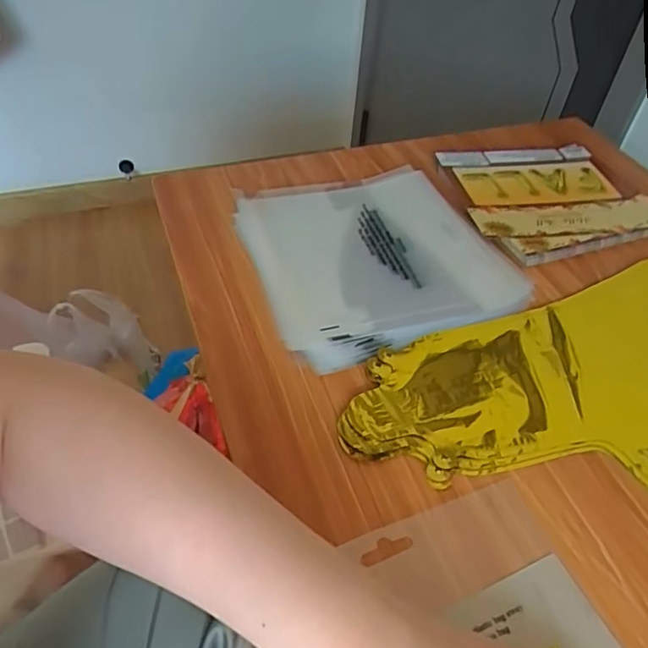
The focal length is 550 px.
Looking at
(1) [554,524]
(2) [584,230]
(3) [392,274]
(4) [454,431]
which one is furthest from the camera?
(2) [584,230]

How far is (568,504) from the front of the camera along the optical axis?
0.353 metres

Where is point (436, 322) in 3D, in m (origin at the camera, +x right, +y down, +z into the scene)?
(0.091, -0.001, 0.449)

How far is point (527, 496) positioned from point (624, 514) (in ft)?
0.200

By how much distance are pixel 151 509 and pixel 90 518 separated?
0.116 feet

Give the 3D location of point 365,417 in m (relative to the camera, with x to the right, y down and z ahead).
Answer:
(0.028, 0.065, 0.384)

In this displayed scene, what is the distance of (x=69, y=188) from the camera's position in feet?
5.426

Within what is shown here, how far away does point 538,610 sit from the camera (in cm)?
30.9

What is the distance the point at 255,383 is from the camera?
0.410m

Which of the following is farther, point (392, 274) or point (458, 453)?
point (392, 274)

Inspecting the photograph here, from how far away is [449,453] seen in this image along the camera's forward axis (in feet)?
1.214

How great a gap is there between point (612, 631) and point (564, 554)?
4.4 cm

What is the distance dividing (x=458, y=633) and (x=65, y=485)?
217 mm

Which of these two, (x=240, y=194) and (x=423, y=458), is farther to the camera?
(x=240, y=194)

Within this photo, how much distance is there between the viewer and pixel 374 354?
426 millimetres

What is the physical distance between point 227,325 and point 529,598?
0.919ft

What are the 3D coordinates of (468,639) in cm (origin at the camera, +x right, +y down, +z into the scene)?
(7.3, 15.9, 28.0)

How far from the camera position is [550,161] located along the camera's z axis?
61.8 cm

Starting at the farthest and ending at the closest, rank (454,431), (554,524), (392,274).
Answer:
(392,274), (454,431), (554,524)

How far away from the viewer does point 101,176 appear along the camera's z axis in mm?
1772

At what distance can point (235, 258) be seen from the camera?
0.494 m

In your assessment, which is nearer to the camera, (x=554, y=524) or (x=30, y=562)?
(x=554, y=524)

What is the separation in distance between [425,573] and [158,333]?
63.06 inches
